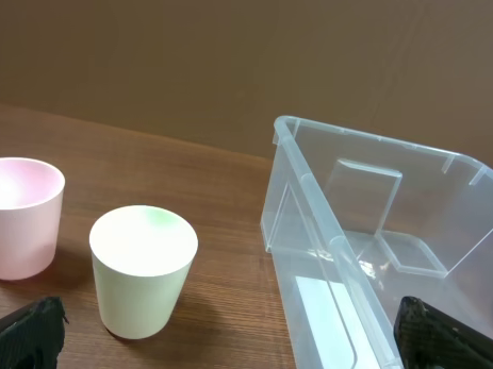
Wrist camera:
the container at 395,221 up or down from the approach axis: down
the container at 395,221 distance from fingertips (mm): 444
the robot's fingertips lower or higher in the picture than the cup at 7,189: lower
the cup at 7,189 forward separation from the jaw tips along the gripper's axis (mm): 200
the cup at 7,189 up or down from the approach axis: down
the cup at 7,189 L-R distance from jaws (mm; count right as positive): -196
